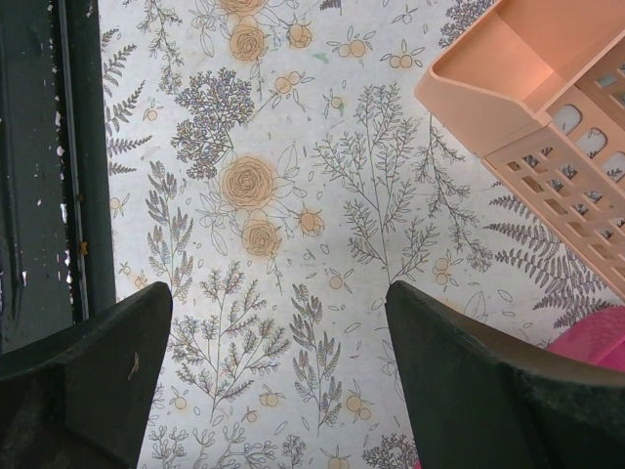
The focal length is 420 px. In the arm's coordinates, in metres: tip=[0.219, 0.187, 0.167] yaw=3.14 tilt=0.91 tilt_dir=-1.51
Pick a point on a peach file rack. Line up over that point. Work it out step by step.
Peach file rack: at (557, 87)
Where the gripper would land: (298, 271)
Gap right in the image ≈ 0.145 m
Gap up in the image ≈ 0.103 m
Image right, in the arm's axes = (cos(yaw), sin(yaw)) = (cos(3.14), sin(3.14)) = (-1.000, 0.002)
Image up, in the arm's axes = (-sin(yaw), cos(yaw)) = (-0.002, -1.000)
Move = gap right × image right + gap up × image up = 0.145 × (-1.000, 0.002) + 0.103 × (-0.002, -1.000) = (-0.145, -0.103) m
New position = tip + move = (0.219, 0.187) + (-0.145, -0.103) = (0.074, 0.084) m
Length of the move = √((-0.145)² + (-0.103)²) = 0.178 m
Lined up to begin with (within 0.02 m)? 0.178 ≥ 0.02, so no
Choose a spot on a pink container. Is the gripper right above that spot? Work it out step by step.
Pink container: at (611, 341)
Where the gripper would land: (298, 271)
Gap right in the image ≈ 0.188 m
Gap up in the image ≈ -0.040 m
Image right, in the arm's axes = (cos(yaw), sin(yaw)) = (cos(3.14), sin(3.14)) = (-1.000, 0.002)
Image up, in the arm's axes = (-sin(yaw), cos(yaw)) = (-0.002, -1.000)
Move = gap right × image right + gap up × image up = 0.188 × (-1.000, 0.002) + (-0.040) × (-0.002, -1.000) = (-0.188, 0.040) m
New position = tip + move = (0.219, 0.187) + (-0.188, 0.040) = (0.031, 0.227) m
Length of the move = √((-0.188)² + 0.040²) = 0.192 m
Lined up (within 0.02 m)? 0.192 ≥ 0.02, so no
